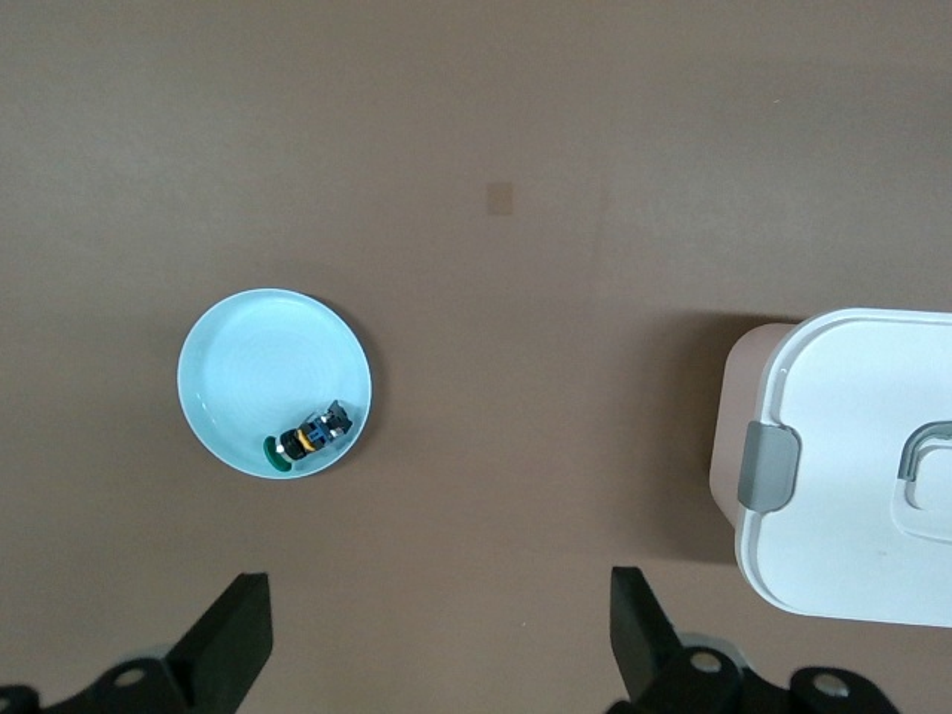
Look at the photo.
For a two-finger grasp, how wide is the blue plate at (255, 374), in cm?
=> 18.4 cm or so.
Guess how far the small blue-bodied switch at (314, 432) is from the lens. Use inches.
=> It's roughly 20.9 in from the lens.
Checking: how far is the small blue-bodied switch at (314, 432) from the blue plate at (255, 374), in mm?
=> My estimate is 88 mm.
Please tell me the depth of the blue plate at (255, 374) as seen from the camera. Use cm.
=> 55.7 cm, roughly.
